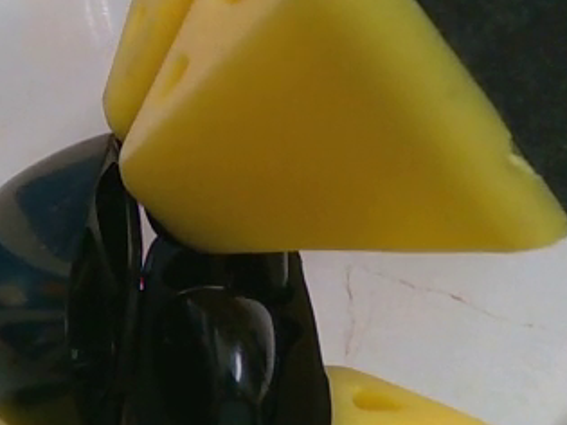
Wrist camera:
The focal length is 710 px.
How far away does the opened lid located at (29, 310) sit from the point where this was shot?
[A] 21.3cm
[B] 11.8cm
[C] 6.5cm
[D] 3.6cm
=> C
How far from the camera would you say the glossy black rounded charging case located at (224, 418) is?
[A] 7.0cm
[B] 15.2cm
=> A
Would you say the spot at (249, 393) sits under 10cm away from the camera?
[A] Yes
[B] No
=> A
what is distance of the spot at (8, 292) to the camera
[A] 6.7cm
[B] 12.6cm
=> A
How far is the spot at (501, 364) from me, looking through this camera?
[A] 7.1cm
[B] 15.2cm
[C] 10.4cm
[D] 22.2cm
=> D
